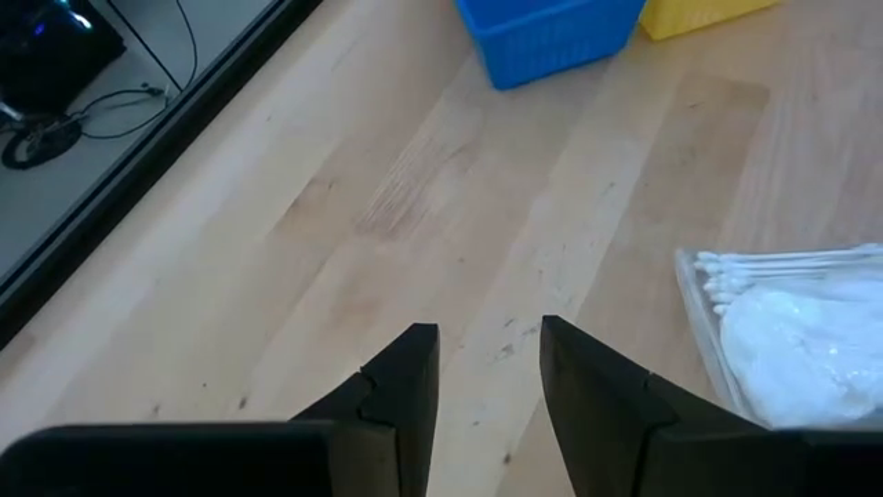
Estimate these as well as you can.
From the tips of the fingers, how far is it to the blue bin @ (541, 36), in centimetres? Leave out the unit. 21.6
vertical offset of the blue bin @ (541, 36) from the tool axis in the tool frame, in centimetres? 8.6 up
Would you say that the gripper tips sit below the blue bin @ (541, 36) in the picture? yes
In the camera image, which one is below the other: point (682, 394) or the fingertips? point (682, 394)
